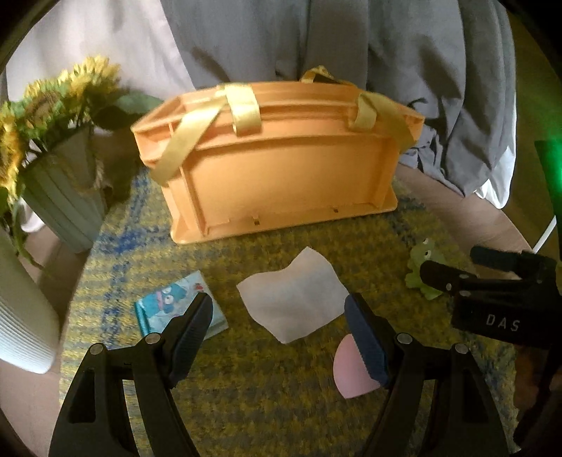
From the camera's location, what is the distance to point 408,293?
7.23 inches

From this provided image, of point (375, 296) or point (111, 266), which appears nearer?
point (375, 296)

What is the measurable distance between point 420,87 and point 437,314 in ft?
1.410

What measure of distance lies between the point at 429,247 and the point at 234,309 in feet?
0.627

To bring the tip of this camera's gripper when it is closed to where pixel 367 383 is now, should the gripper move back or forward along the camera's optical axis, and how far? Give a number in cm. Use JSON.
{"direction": "back", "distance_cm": 2.4}

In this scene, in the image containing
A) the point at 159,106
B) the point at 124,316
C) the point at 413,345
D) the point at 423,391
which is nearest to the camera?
the point at 413,345

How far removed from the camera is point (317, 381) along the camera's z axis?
0.135 meters

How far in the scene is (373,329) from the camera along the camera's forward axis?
7.6 cm

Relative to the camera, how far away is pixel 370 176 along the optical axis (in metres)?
0.227

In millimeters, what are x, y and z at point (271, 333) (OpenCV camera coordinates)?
(-5, 72, 154)

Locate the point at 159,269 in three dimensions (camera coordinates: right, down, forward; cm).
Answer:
(-12.8, 3.3, 20.6)

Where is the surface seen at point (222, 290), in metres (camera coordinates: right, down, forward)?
(-0.051, 0.048, 0.191)

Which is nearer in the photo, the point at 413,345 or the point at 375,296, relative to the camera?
the point at 413,345

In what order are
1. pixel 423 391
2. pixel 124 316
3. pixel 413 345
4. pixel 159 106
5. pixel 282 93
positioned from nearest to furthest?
pixel 413 345
pixel 423 391
pixel 124 316
pixel 159 106
pixel 282 93

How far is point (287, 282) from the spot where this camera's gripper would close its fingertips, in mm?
47

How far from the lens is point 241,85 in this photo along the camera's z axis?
130mm

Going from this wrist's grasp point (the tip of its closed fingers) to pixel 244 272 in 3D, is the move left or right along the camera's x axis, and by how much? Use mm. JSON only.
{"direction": "left", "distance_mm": 32}

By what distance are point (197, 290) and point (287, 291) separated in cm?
7.3

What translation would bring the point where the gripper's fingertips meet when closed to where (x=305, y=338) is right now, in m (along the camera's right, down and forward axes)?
(0.022, 0.046, 0.030)

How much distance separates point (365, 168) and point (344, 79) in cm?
20.8

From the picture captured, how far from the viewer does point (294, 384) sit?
134 millimetres

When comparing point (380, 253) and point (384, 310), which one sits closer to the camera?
point (384, 310)

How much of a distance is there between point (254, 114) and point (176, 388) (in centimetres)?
21.7

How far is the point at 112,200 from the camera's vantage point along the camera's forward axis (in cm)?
28.0

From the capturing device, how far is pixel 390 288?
189 mm

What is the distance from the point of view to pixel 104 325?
15.4 cm

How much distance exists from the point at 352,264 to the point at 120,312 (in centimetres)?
24.5
